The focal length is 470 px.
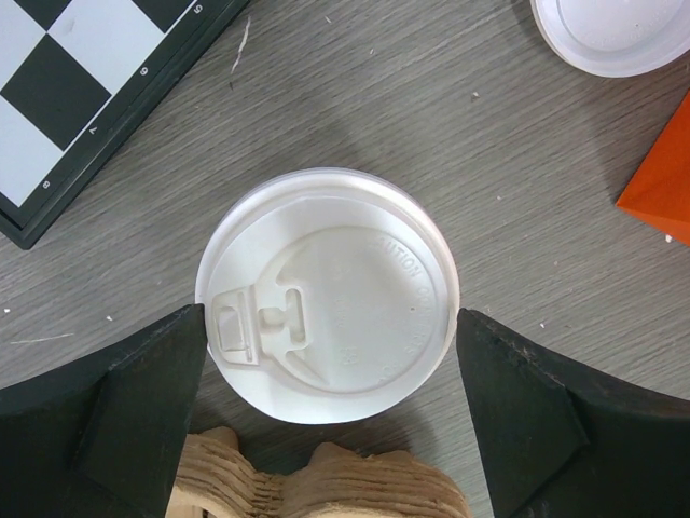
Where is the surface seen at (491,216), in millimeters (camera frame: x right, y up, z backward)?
(76, 22, -244)

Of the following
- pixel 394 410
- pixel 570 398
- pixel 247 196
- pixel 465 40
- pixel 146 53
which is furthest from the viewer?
pixel 394 410

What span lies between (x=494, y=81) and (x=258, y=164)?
122 millimetres

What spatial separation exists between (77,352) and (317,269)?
192 millimetres

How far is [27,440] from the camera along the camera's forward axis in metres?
0.063

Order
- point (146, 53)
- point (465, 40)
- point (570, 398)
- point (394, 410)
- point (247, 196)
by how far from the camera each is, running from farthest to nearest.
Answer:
point (394, 410), point (465, 40), point (146, 53), point (247, 196), point (570, 398)

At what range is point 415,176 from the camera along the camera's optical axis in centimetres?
23.7

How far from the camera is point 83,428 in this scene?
0.078 meters

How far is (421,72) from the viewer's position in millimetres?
223

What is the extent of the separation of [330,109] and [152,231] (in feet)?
0.364

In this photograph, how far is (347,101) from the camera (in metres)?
0.226

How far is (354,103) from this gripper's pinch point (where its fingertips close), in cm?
12.2

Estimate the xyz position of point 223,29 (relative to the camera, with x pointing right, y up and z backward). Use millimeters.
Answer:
(-53, 100, -202)

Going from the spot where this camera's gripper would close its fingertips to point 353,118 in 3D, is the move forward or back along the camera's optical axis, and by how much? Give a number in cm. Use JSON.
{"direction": "forward", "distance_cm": 7.9}

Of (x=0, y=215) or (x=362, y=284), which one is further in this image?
(x=0, y=215)

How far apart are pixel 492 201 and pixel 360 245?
0.128 metres

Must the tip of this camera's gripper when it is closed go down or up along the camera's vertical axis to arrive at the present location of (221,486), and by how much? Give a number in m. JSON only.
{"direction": "down", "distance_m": 0.083}

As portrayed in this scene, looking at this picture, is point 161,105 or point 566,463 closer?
point 566,463

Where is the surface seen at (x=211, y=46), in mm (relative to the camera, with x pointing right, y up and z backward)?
(-63, 100, -217)

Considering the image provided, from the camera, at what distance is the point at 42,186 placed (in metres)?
0.213

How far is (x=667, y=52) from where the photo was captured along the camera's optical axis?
8.35 inches

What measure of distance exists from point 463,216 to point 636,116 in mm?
97

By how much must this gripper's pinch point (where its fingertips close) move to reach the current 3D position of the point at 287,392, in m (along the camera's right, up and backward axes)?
(-0.014, -0.025, -0.004)

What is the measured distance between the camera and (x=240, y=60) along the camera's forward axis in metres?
0.219

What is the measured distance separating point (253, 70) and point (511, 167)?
13.6cm

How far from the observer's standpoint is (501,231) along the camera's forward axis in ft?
0.808
